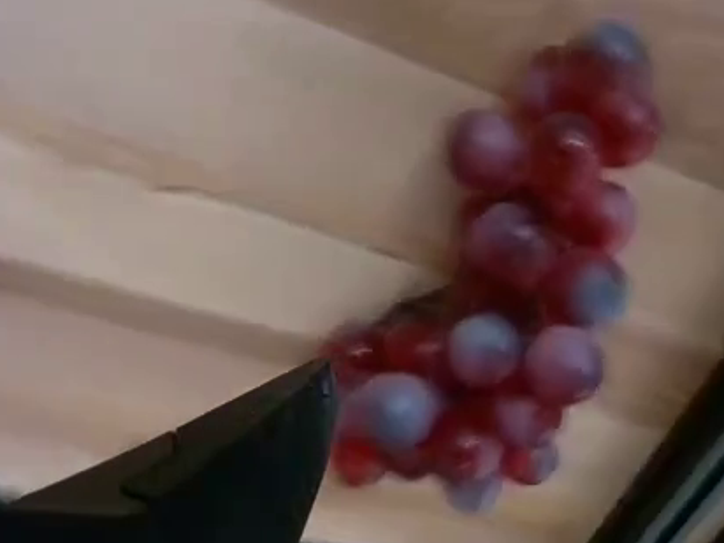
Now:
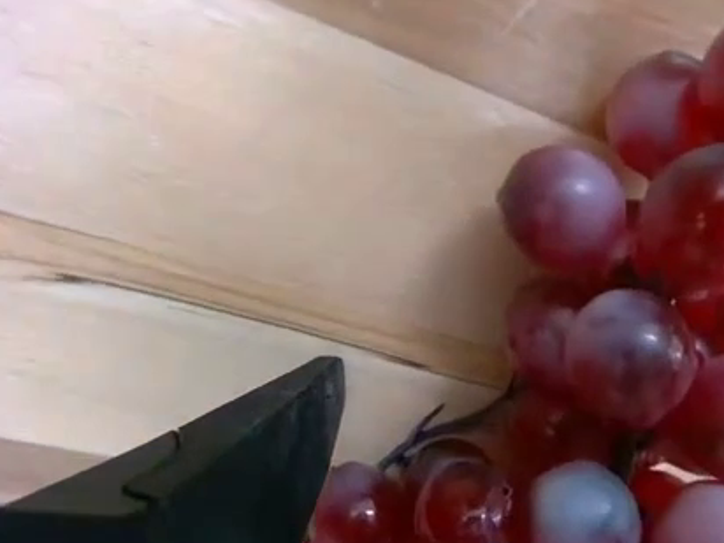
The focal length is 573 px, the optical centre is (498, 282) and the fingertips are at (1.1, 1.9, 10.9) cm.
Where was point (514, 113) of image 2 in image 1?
[458, 84]
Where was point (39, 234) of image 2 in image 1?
[152, 159]
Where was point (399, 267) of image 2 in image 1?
[386, 190]
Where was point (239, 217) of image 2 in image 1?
[282, 155]
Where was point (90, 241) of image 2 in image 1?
[186, 165]
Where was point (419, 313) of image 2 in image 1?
[399, 220]
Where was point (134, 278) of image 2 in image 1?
[216, 191]
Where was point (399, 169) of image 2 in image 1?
[384, 124]
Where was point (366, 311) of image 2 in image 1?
[364, 220]
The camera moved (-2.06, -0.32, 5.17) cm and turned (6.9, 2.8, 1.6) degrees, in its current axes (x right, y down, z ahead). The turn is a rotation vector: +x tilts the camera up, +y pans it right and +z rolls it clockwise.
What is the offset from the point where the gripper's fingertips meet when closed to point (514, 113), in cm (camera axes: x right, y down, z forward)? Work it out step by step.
In image 1: (458, 84)
Lens distortion: small
Corrected for the turn = (458, 84) rotated by (-6.9, -2.8, -1.6) degrees = (427, 159)
Shift in x = 427 - 514 = -87 px
Pixels from centre = 427 - 498 = -71 px
Depth = (focal length * move right - pixels from centre * move ahead) / shift = (573 * (-2.06) - (-71) * 5.17) / (-87) = (-1180.38 - (-367.07)) / (-87) = -813.31 / (-87) = 9.3 cm
Right of the camera = (x - centre x) * depth / focal length = (514 - 498) * 9.3 / 573 = 0.3 cm
Down from the camera = (y - centre y) * depth / focal length = (113 - 282) * 9.3 / 573 = -2.7 cm
Offset = (right, down, depth) - fingertips = (0.3, -2.7, 9.3) - (1.1, 1.9, 10.9) = (-0.8, -4.6, -1.6) cm
Between the fingers? no
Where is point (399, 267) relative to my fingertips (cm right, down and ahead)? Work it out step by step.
In image 1: (386, 190)
Lens distortion: small
Corrected for the turn = (386, 190) rotated by (-6.9, -2.8, -1.6) degrees = (357, 263)
Shift in x = 357 - 399 = -42 px
Pixels from centre = 357 - 498 = -141 px
Depth = (focal length * move right - pixels from centre * move ahead) / shift = (573 * (-2.06) - (-141) * 5.17) / (-42) = (-1180.38 - (-728.97)) / (-42) = -451.41 / (-42) = 10.7 cm
Right of the camera = (x - centre x) * depth / focal length = (399 - 498) * 10.7 / 573 = -1.8 cm
Down from the camera = (y - centre y) * depth / focal length = (267 - 282) * 10.7 / 573 = -0.3 cm
Offset = (right, down, depth) - fingertips = (-1.8, -0.3, 10.7) - (1.1, 1.9, 10.9) = (-2.9, -2.2, -0.2) cm
Between the fingers? no
